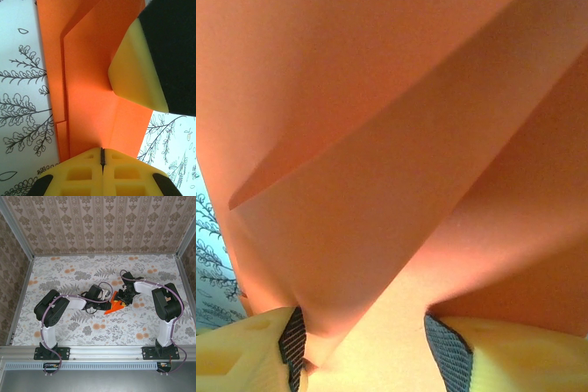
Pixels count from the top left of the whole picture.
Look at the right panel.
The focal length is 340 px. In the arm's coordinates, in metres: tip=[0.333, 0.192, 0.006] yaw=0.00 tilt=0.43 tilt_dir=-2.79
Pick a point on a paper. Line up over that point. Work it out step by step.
Paper: pixel (396, 111)
Where the gripper would land: (377, 317)
Error right in the image ≈ 0.004 m
Error up in the image ≈ 0.060 m
Image right, in the arm's axes = (cos(yaw), sin(yaw)) = (cos(0.00), sin(0.00)) = (1.000, 0.000)
Image up, in the arm's axes = (-sin(yaw), cos(yaw)) = (0.000, 1.000)
Move = error right × image right + error up × image up = 0.004 × (1.000, 0.000) + 0.060 × (0.000, 1.000) = (0.004, 0.060) m
New position = tip + move = (0.333, 0.192) + (0.004, 0.060) = (0.337, 0.252) m
Length of the move = √(0.004² + 0.060²) = 0.060 m
Lined up to begin with (within 0.02 m)? 0.060 ≥ 0.02, so no
